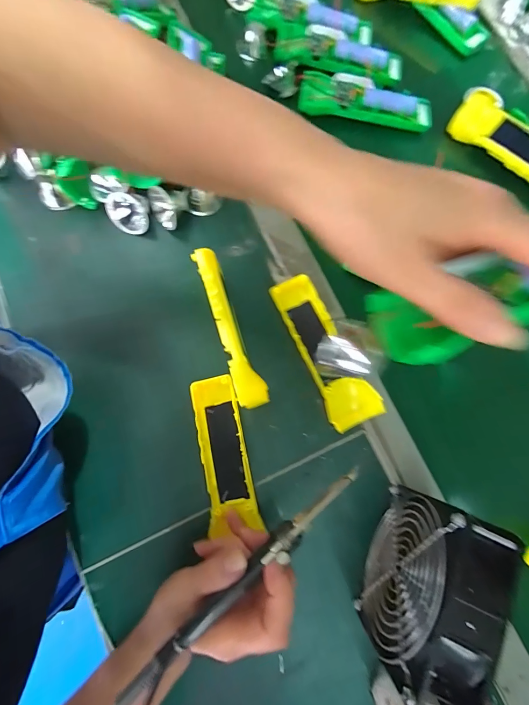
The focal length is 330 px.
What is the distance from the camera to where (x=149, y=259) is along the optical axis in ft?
1.223

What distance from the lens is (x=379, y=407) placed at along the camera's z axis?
1.030 ft

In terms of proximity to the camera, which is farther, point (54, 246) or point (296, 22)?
point (296, 22)

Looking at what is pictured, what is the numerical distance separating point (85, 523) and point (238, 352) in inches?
8.58

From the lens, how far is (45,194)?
14.67 inches

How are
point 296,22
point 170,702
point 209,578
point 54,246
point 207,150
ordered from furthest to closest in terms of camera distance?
point 296,22 > point 54,246 > point 170,702 > point 209,578 > point 207,150

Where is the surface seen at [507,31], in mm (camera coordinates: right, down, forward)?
(340, -449, 460)

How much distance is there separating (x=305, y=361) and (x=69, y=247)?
28.8cm

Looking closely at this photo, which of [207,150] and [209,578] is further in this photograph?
[209,578]

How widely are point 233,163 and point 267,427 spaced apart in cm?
25.0

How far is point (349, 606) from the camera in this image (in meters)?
0.299

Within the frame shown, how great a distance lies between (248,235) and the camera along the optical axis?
0.376 meters

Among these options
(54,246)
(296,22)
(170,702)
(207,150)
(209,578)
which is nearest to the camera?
(207,150)

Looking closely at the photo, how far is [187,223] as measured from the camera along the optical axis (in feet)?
1.230

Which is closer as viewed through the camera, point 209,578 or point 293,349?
point 209,578

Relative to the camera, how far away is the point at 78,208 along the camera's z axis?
14.75 inches

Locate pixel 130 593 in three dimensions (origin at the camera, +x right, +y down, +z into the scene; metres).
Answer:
(-0.118, 0.213, 0.290)

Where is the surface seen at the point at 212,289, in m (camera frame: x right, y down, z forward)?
(-0.050, -0.060, 0.314)

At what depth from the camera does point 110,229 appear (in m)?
0.373

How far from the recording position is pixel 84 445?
32.9cm

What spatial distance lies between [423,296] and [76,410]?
329 mm

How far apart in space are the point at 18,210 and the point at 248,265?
0.269 m

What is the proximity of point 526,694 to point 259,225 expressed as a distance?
20.21 inches
